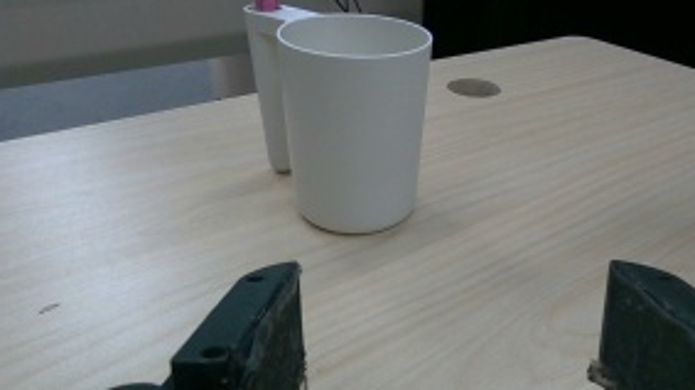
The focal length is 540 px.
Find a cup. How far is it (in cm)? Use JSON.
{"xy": [347, 72], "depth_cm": 22.9}
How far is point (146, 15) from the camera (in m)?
1.38
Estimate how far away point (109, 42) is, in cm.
136.8
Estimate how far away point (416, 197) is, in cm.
30.7
